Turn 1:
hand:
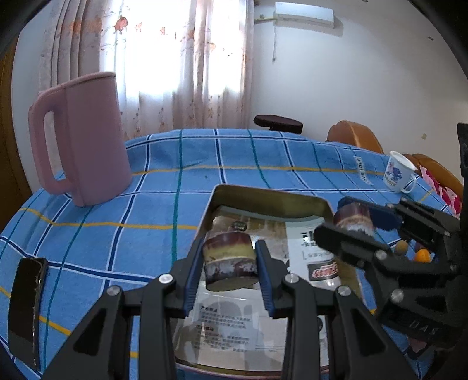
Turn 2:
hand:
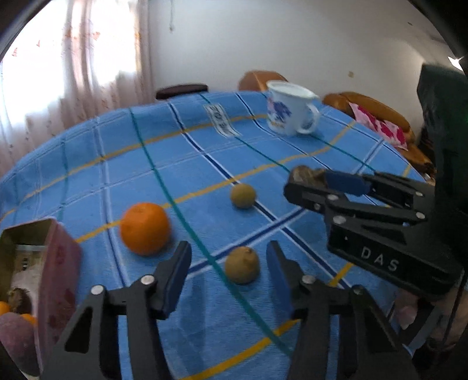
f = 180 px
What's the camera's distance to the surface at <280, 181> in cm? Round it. Approximately 22 centimeters
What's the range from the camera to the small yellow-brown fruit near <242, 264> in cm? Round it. Approximately 12 centimeters
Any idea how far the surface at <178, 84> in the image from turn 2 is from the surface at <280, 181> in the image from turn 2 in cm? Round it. Approximately 241 centimeters
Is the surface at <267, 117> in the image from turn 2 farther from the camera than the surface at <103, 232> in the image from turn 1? Yes
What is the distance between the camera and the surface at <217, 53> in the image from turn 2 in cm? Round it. Approximately 169 centimeters
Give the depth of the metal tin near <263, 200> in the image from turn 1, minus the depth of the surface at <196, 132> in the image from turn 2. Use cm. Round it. -8 centimeters
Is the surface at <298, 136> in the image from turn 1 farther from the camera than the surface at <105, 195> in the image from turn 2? Yes
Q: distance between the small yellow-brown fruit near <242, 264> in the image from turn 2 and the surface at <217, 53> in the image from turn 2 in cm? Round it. Approximately 247 centimeters
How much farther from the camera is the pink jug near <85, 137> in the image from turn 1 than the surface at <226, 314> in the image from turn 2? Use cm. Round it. 8 centimeters
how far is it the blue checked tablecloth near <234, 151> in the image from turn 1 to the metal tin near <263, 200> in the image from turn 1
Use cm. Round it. Approximately 17 centimeters
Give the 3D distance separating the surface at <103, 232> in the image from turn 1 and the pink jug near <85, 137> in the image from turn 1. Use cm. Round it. Approximately 14 centimeters
